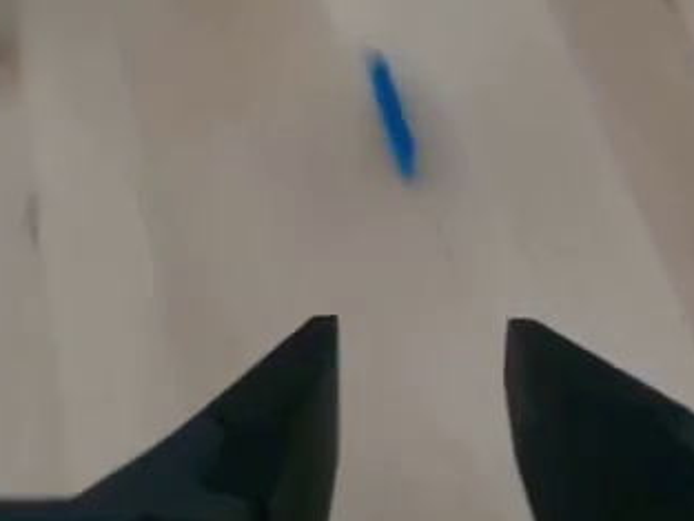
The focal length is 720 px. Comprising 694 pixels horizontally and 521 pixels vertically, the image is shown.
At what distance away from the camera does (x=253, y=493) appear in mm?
61

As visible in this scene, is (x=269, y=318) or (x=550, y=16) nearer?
(x=269, y=318)

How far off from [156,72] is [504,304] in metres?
0.186

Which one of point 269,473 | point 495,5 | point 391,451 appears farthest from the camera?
point 495,5

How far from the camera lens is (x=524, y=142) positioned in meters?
0.288

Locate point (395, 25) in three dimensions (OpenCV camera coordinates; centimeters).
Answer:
(2.2, -10.4, 31.4)

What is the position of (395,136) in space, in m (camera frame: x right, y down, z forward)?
(0.019, -0.049, 0.280)

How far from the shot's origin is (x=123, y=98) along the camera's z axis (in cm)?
32.1

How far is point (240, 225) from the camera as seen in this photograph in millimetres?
294

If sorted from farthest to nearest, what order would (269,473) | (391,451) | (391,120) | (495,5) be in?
(495,5) → (391,120) → (391,451) → (269,473)

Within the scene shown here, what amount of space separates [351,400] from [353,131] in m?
0.111

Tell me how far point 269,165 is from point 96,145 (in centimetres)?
8.0

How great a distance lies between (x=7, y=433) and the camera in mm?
279

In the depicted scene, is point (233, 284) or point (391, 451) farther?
point (233, 284)

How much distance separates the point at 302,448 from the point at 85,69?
0.977ft

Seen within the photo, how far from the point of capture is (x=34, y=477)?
0.894ft

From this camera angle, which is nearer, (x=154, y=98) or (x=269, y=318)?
(x=269, y=318)

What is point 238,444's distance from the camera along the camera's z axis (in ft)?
0.227

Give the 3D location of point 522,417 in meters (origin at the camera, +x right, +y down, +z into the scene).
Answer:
(0.025, 0.022, 0.102)

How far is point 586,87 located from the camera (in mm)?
292

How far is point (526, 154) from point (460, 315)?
0.072m

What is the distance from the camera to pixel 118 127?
31.6 centimetres

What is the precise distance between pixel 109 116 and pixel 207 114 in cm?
4.5
